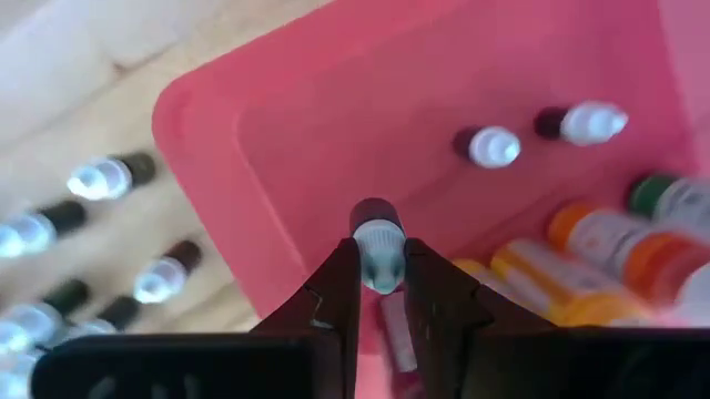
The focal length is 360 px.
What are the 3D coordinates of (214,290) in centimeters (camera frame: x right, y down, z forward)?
(-8.0, 5.4, 20.8)

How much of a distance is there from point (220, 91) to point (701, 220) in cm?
23.9

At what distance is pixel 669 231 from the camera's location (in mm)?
153

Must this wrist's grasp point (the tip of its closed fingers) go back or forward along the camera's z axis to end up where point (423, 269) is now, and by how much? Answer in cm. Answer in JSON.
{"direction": "back", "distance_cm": 2.4}

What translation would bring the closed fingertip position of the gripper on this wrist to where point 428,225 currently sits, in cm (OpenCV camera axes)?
(3.3, -0.3, 9.8)

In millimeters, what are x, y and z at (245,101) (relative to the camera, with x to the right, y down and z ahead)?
(-56, -50, 186)

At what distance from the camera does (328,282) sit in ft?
0.251

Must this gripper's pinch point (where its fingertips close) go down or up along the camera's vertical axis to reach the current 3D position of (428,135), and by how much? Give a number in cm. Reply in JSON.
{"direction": "up", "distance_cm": 5.2}

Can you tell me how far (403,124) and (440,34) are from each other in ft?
0.162

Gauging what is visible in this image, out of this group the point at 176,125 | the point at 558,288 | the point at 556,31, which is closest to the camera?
the point at 176,125

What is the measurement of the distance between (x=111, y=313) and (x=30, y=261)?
0.056 metres

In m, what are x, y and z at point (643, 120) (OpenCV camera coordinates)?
(0.165, -0.044, 0.202)

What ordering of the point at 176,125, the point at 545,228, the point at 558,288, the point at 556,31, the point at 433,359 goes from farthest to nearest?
the point at 545,228, the point at 556,31, the point at 558,288, the point at 176,125, the point at 433,359

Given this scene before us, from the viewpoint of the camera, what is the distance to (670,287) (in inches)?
5.23

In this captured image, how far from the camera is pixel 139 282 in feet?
0.529

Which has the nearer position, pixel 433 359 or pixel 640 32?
pixel 433 359

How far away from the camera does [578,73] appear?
0.638ft

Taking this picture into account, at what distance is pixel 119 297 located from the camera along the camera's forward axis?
20.5 centimetres

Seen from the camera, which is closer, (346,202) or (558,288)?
(558,288)

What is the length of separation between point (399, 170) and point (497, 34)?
87mm

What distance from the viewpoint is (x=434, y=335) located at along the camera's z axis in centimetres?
7.8

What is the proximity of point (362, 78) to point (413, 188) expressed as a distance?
6.6cm

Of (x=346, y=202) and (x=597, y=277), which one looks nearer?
(x=597, y=277)

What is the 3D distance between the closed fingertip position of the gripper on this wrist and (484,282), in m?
0.096

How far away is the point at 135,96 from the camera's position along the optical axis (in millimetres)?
183

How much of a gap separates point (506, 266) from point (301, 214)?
0.378 feet

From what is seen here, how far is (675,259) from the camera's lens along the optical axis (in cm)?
13.7
